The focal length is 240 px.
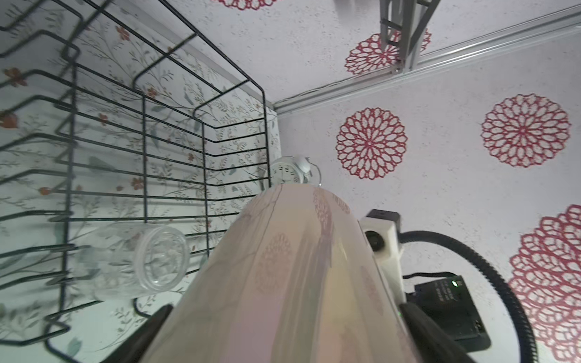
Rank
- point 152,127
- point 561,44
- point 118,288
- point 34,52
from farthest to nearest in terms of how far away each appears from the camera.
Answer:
point 561,44 > point 152,127 > point 34,52 > point 118,288

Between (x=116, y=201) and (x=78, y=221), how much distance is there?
0.04 m

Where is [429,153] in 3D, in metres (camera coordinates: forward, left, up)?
(0.674, -0.394, 0.075)

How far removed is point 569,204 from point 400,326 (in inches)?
30.78

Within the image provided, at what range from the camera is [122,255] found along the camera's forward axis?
8.08 inches

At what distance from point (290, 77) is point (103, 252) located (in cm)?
59.7

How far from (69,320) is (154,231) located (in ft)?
0.41

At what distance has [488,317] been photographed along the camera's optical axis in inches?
24.15

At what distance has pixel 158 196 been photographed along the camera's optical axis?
338mm

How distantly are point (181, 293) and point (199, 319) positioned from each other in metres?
0.33

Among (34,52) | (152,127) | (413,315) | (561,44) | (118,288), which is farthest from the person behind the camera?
(561,44)

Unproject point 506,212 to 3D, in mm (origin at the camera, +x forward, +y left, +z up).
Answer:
(605, -548, -73)

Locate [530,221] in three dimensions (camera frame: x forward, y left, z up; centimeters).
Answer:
(58.7, -59.2, -9.1)

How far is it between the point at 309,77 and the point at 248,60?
7.64 inches

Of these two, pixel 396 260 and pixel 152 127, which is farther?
pixel 152 127

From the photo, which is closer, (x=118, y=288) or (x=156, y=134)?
(x=118, y=288)

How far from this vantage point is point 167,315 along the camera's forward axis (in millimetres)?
87

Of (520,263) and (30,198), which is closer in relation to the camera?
(30,198)

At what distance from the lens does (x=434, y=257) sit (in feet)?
2.17

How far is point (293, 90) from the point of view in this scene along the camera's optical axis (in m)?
0.76

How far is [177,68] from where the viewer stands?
1.341 feet

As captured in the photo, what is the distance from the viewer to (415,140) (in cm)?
68.8

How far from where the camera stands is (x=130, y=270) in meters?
0.20
